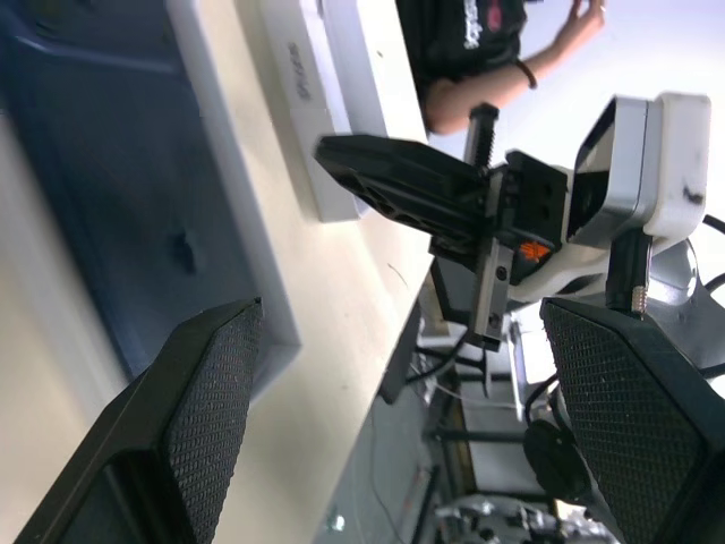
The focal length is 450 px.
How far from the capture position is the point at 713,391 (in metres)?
0.062

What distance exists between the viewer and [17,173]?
0.368 feet

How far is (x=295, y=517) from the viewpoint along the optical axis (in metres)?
0.219

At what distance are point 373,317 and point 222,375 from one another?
27.5 centimetres

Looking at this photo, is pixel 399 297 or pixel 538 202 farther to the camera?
pixel 399 297

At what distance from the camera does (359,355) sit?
313 mm

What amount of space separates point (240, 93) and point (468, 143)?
0.115 metres

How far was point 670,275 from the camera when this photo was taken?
9.54 inches

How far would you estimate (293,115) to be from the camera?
272mm

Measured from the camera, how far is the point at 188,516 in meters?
0.062

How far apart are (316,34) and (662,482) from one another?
0.287m

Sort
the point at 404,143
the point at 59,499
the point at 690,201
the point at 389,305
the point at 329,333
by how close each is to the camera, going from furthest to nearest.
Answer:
the point at 389,305, the point at 329,333, the point at 404,143, the point at 690,201, the point at 59,499

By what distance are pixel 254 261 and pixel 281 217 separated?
53 mm

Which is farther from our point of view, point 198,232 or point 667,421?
point 198,232

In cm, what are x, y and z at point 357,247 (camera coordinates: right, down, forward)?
(-0.4, -2.0, 33.9)

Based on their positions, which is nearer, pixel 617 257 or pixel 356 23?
pixel 617 257

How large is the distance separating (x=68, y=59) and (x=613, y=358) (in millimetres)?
160

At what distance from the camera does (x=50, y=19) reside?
0.127m

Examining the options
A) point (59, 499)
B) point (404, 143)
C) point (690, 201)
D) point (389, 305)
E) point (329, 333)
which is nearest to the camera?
point (59, 499)

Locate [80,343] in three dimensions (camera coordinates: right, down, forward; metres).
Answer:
(-0.078, 0.020, 0.123)

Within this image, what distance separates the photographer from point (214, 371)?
0.073 m

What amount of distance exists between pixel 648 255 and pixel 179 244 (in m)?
0.156

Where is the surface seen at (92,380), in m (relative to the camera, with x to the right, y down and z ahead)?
(-0.076, 0.030, 0.124)
